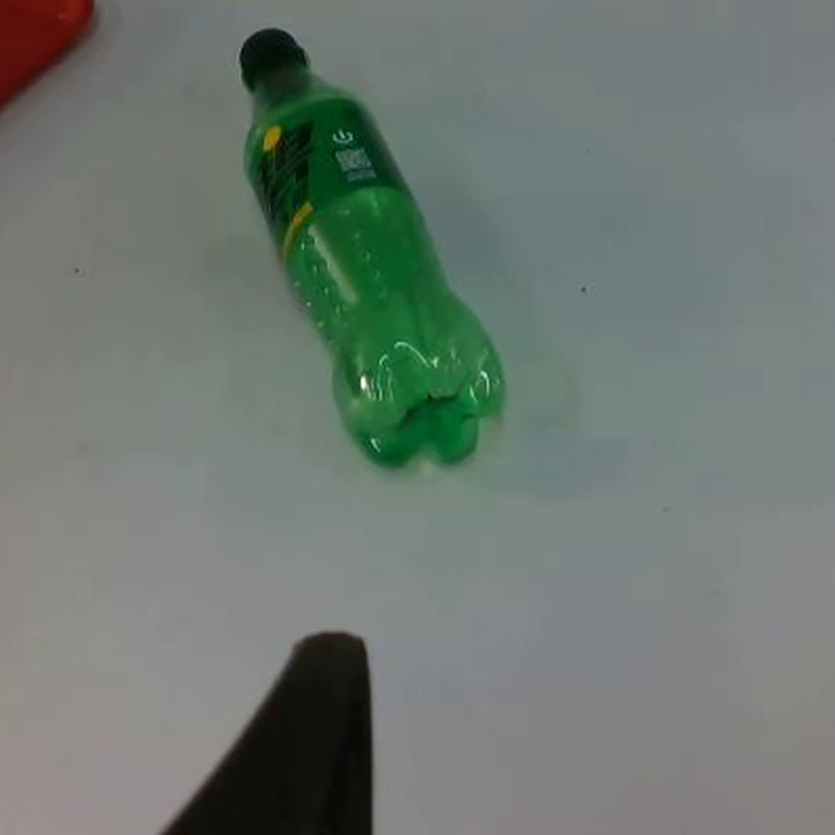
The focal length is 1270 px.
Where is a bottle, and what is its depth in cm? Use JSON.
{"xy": [416, 359], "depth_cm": 44.9}
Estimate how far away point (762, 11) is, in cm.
64.1
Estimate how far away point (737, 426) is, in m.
0.475
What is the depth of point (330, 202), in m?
0.484
